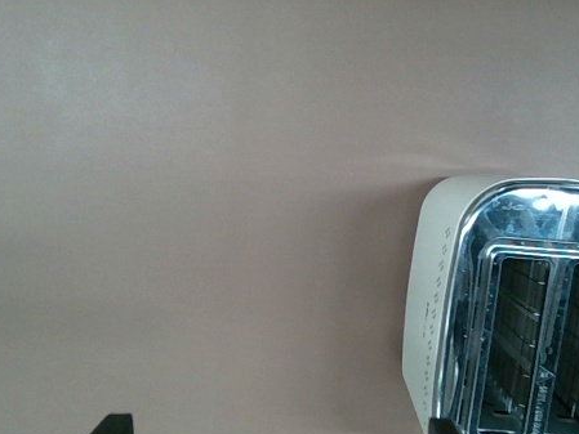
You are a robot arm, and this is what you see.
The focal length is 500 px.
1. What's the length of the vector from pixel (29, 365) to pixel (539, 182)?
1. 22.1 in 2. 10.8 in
1
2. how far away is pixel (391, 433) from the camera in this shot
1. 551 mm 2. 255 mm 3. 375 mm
1
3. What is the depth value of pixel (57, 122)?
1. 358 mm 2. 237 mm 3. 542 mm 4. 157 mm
3
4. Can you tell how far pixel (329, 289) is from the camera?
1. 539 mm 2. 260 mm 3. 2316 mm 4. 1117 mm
1
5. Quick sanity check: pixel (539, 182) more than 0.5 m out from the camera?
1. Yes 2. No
2
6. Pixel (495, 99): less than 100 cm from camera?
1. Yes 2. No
1
